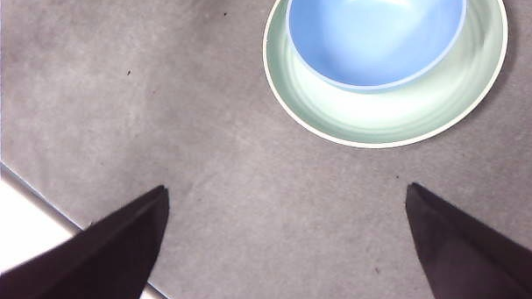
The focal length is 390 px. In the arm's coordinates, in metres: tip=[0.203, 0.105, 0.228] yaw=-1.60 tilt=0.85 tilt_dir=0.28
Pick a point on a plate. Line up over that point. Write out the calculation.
Plate: at (478, 81)
Going straight down, the gripper lands at: (374, 248)
Error right in the image ≈ 0.092 m
Error up in the image ≈ 0.120 m
Image right, in the arm's axes = (cos(yaw), sin(yaw)) = (cos(-1.60), sin(-1.60)) = (-0.029, -1.000)
Image up, in the arm's axes = (-sin(yaw), cos(yaw)) = (1.000, -0.029)
Move = error right · image right + error up · image up = 0.092 · (-0.029, -1.000) + 0.120 · (1.000, -0.029) = (0.117, -0.095) m
Target = tip + move = (0.203, 0.105) + (0.117, -0.095) = (0.320, 0.010) m
Length of the move = √(0.117² + (-0.095)²) = 0.151 m
Lined up already (within 0.02 m)? 0.151 ≥ 0.02, so no
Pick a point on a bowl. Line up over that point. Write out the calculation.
Bowl: at (377, 11)
Going straight down, the gripper lands at: (374, 248)
Error right in the image ≈ 0.022 m
Error up in the image ≈ 0.208 m
Image right, in the arm's axes = (cos(yaw), sin(yaw)) = (cos(-1.60), sin(-1.60)) = (-0.029, -1.000)
Image up, in the arm's axes = (-sin(yaw), cos(yaw)) = (1.000, -0.029)
Move = error right · image right + error up · image up = 0.022 · (-0.029, -1.000) + 0.208 · (1.000, -0.029) = (0.207, -0.028) m
Target = tip + move = (0.203, 0.105) + (0.207, -0.028) = (0.410, 0.077) m
Length of the move = √(0.207² + (-0.028)²) = 0.209 m
Lined up already (within 0.02 m)? 0.209 ≥ 0.02, so no
